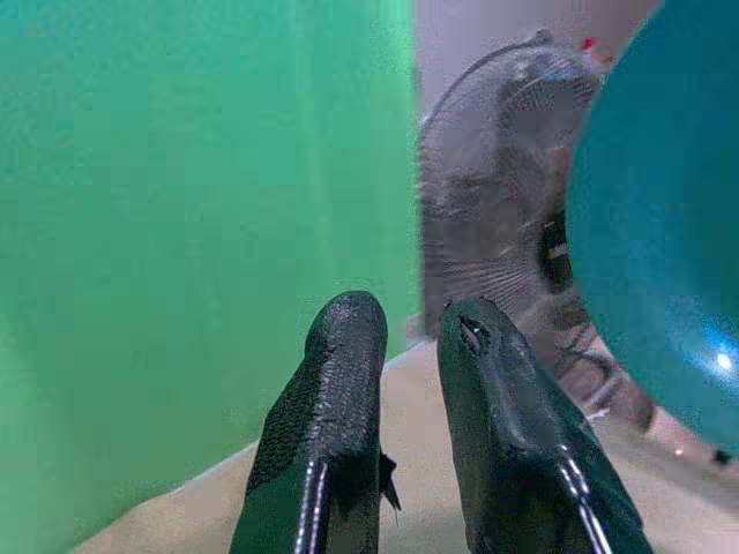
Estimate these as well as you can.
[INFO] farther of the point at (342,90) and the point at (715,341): The point at (342,90)
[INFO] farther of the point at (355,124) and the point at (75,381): The point at (355,124)
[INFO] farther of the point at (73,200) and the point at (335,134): The point at (335,134)
